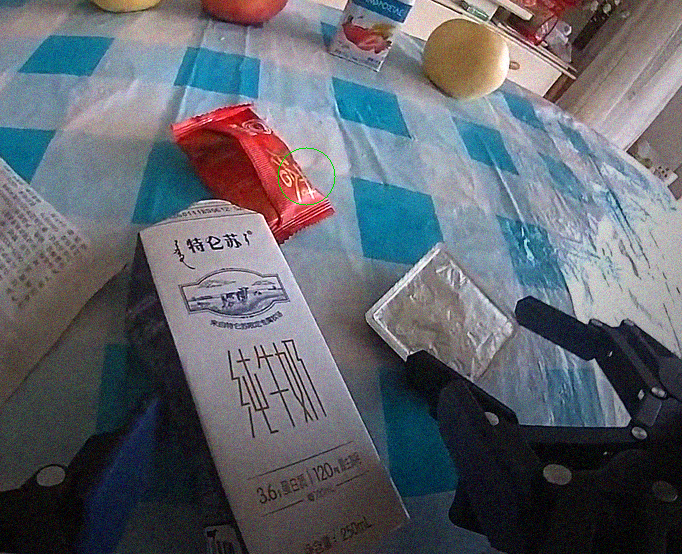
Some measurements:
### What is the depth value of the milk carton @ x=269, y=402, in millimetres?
112 mm

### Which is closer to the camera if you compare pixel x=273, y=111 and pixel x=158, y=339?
pixel x=158, y=339

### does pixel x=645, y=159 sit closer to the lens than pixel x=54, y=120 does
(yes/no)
no

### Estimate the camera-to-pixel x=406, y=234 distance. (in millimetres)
225 mm

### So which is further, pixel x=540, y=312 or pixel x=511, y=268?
pixel x=511, y=268

